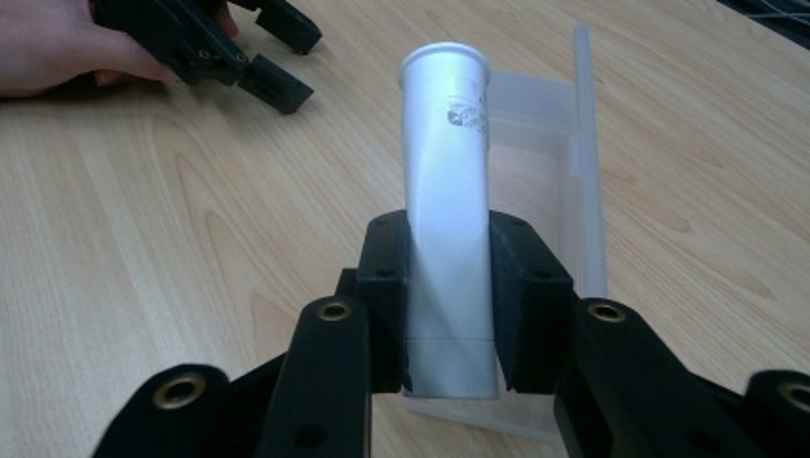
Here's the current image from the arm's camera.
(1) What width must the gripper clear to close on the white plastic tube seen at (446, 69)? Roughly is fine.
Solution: 2 cm
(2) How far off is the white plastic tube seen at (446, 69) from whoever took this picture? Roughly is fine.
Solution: 12 cm
